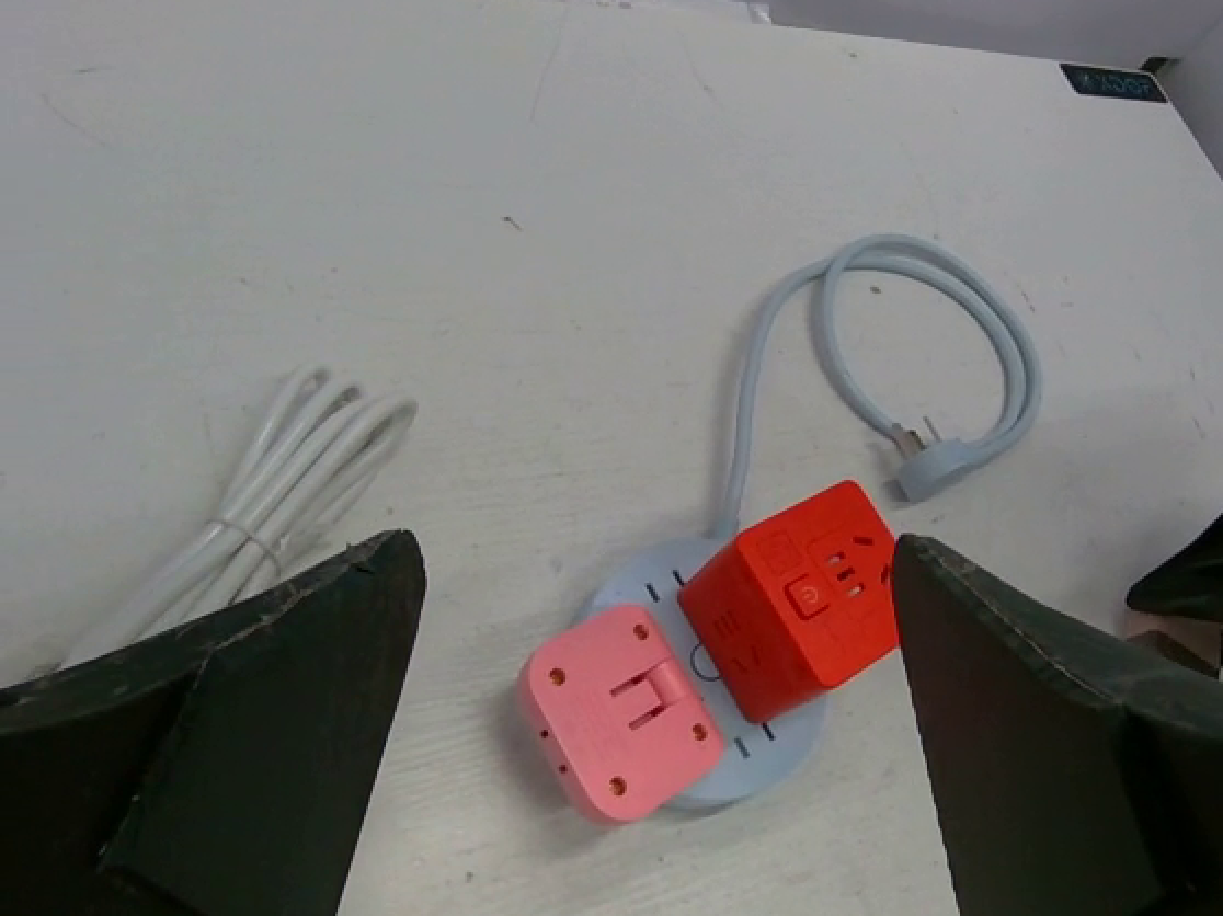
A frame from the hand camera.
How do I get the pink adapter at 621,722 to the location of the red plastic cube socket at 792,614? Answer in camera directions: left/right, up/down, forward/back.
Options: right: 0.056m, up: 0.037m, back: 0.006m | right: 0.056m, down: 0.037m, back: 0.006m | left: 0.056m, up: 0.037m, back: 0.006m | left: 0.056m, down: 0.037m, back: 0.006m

right: 0.056m, up: 0.037m, back: 0.006m

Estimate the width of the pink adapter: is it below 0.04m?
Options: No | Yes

No

